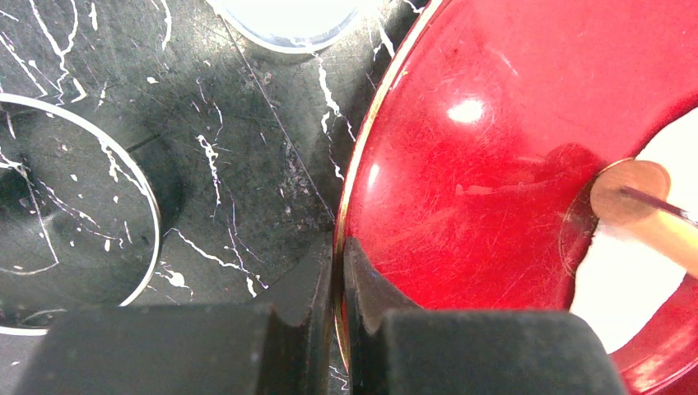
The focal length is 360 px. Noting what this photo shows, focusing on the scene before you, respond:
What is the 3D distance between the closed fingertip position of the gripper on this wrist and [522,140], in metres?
0.090

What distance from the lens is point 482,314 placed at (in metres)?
0.033

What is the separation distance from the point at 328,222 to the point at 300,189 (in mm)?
18

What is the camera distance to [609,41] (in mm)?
143

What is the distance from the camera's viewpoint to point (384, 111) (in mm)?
133

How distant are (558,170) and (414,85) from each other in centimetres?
8.1

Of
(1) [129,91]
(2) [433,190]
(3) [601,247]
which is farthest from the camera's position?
(3) [601,247]

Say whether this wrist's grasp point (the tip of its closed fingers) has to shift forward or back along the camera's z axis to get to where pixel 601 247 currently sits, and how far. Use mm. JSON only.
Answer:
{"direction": "forward", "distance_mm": 26}

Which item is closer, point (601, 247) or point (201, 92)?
point (201, 92)

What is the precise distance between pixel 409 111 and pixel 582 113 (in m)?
0.079

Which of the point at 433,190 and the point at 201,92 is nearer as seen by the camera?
the point at 201,92

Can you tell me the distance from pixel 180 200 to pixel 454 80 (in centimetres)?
11.4

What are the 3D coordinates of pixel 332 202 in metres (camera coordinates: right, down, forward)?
(-0.004, 0.001, 0.145)

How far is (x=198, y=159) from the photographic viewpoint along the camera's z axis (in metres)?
0.130

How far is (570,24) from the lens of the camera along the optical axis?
0.450ft

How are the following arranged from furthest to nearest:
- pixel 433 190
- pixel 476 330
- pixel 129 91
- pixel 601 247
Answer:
pixel 601 247
pixel 433 190
pixel 129 91
pixel 476 330

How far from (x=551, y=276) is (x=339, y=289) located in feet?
0.380

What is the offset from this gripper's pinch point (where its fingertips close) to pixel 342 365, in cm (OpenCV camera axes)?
(0.2, 6.3, 2.5)

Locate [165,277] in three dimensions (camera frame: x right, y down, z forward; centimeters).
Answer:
(-7.1, 3.1, 14.3)

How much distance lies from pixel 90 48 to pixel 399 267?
14.0cm

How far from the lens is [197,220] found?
13.7 centimetres

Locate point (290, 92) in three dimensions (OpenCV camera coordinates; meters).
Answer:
(-0.019, -0.039, 0.128)

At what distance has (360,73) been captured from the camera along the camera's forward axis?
13.1cm

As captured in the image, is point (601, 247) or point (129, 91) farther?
point (601, 247)

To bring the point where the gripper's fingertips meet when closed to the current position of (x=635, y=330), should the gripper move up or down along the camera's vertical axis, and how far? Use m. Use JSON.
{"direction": "down", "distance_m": 0.058}

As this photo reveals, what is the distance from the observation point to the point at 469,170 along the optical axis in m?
0.150

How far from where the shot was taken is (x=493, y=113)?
0.470 feet
